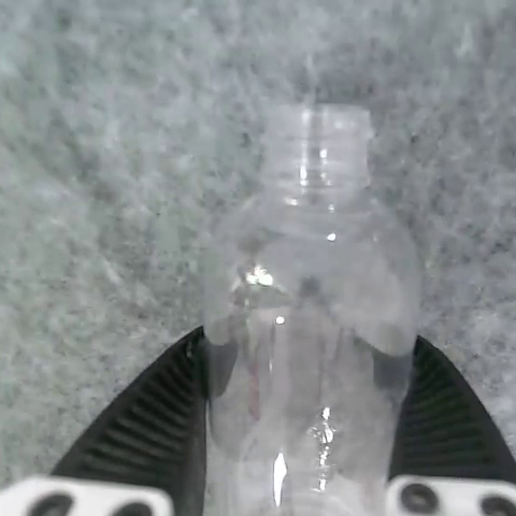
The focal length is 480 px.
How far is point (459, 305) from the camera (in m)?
0.132
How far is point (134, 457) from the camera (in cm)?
8.4
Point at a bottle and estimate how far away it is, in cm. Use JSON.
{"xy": [313, 274], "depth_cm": 11.3}
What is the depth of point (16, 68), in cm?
10.5
